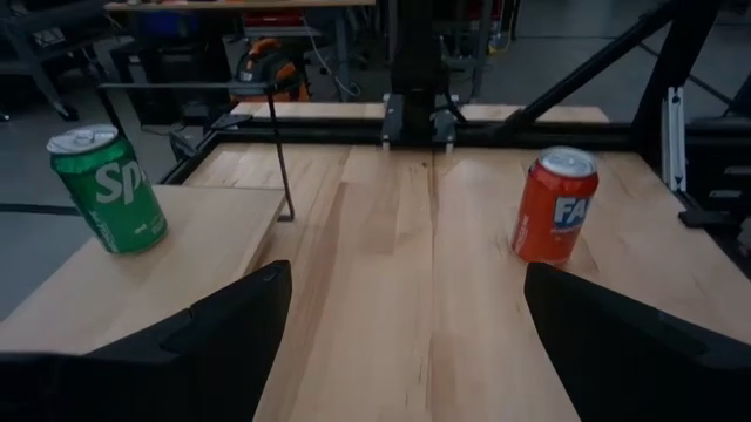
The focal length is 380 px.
Query: How far does the arm still need to advance before the fingertips are even with the red can at (561, 176)? Roughly is fine.
Result: 25 centimeters
Query: What is the lateral distance, with direction, from the gripper tips to the red can at (561, 176)? Roughly is fine.
Result: right 16 centimeters
Query: Where is the green can at (97, 169) left-right relative to the gripper fingers, and how far? Roughly is fine.
Result: left 26 centimeters
Query: How far forward must the end effector still travel before its fingertips draw level with the green can at (97, 169)? Roughly is fine.
Result: 23 centimeters
